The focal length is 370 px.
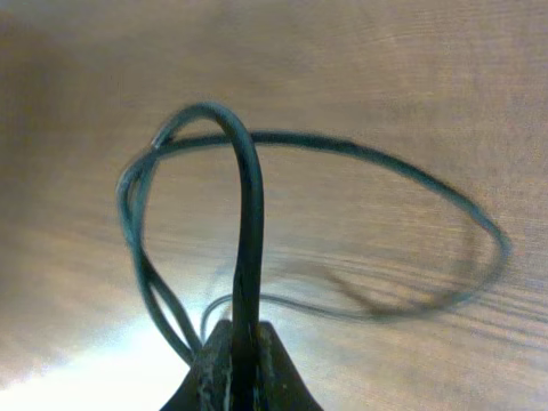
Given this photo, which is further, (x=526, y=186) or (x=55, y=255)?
(x=55, y=255)

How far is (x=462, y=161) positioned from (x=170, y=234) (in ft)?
0.99

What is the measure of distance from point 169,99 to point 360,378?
34.6cm

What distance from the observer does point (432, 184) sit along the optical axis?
0.28 metres

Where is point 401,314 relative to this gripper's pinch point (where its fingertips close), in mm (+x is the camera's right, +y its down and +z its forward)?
(105, 50, 200)

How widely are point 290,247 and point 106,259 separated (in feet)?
0.91

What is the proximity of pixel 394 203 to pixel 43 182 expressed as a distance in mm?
531

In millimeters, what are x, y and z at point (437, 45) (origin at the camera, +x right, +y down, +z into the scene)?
(121, -119, 282)

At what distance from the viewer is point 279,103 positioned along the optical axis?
349 millimetres

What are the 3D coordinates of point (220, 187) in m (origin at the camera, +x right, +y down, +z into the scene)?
(-0.056, -0.018, 0.384)

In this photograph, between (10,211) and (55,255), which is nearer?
(55,255)

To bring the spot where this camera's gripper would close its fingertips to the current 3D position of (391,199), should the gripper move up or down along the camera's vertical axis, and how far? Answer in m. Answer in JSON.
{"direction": "up", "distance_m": 0.040}

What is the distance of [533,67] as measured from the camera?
0.832 ft

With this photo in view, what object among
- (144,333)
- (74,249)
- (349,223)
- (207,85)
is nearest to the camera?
(349,223)

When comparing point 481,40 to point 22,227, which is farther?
point 22,227

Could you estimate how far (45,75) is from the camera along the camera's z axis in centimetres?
56.3

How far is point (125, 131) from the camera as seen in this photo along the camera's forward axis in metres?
0.46

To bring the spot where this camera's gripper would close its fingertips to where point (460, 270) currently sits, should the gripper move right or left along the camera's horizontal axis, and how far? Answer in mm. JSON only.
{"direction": "right", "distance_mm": 140}

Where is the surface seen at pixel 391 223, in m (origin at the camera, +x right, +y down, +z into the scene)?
(0.091, 0.014, 0.299)

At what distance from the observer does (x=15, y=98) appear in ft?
2.00

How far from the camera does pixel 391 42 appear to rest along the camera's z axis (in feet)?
0.98

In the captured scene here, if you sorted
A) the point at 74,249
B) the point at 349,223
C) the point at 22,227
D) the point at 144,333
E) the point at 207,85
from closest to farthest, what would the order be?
1. the point at 349,223
2. the point at 207,85
3. the point at 144,333
4. the point at 74,249
5. the point at 22,227

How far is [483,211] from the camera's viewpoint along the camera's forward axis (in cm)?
26.8

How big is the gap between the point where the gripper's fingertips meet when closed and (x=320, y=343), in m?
0.25

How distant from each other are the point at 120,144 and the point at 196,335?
257 millimetres

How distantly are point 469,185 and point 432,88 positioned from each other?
3.03 inches

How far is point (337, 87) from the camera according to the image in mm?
321
